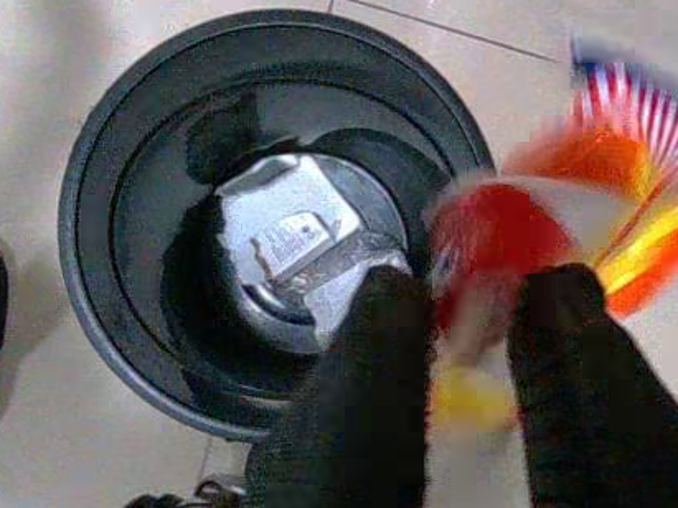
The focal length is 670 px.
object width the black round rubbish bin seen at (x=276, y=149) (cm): 24.0
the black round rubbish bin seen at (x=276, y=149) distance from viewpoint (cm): 59.2
